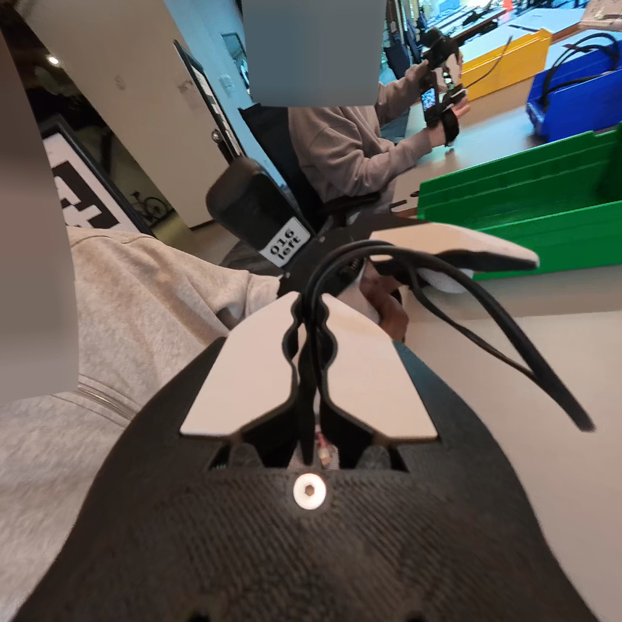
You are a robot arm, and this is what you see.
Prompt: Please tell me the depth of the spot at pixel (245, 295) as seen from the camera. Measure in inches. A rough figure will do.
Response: Roughly 17 inches.

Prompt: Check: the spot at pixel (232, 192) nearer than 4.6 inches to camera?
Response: No.

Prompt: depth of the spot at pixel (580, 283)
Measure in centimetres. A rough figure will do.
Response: Roughly 35 centimetres.

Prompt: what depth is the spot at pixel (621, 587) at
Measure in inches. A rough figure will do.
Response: Roughly 7 inches.

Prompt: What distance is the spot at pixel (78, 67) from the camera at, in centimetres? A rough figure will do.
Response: Roughly 338 centimetres.

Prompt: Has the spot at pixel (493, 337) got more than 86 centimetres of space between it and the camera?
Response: No.

